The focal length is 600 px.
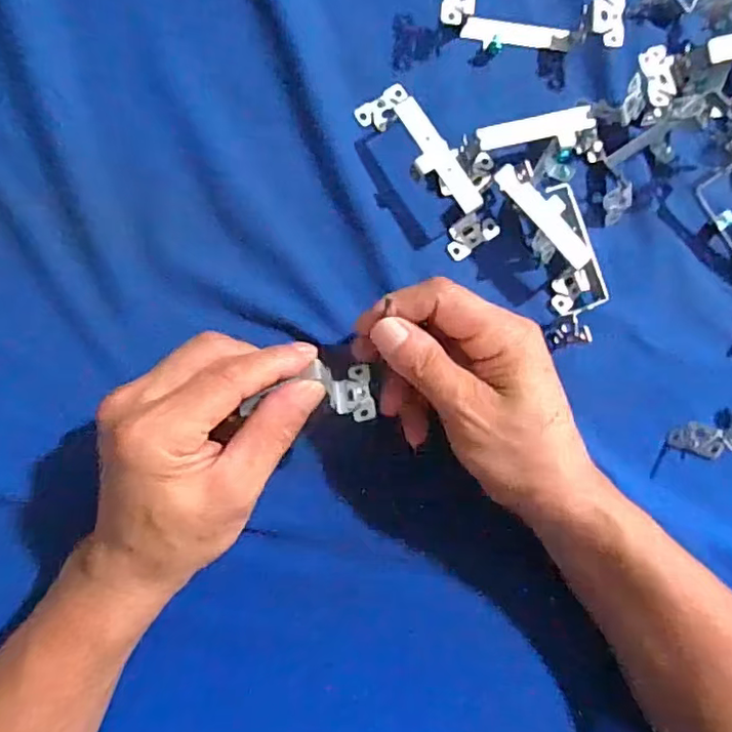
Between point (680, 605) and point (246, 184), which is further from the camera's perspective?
point (246, 184)

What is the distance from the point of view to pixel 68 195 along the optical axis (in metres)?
0.320

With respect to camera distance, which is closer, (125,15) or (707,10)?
(125,15)

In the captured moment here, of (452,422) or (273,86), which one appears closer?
(452,422)

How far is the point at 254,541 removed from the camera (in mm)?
339

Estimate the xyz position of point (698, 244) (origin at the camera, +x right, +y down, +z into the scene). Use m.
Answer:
(0.206, -0.075, 0.370)

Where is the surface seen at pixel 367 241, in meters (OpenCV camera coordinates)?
(0.001, -0.071, 0.342)

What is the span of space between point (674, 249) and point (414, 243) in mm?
163

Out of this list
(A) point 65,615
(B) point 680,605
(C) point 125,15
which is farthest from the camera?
(C) point 125,15

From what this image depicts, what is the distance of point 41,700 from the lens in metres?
0.253

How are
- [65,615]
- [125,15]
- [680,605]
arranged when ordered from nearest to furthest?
[65,615] < [680,605] < [125,15]

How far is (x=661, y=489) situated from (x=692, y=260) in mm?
142

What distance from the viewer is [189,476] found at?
25.2 centimetres

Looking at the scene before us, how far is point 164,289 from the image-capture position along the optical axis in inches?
12.95

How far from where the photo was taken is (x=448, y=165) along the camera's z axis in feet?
1.065

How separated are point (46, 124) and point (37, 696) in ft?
0.913

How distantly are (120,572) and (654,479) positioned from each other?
296 mm

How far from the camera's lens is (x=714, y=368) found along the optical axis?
0.374m

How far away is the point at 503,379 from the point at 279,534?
159 millimetres

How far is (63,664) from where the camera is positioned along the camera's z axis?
254 mm

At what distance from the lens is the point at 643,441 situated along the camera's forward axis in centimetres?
36.3

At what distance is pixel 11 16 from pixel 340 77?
0.177 m

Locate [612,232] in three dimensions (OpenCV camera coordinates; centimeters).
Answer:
(15.0, -8.1, 36.3)
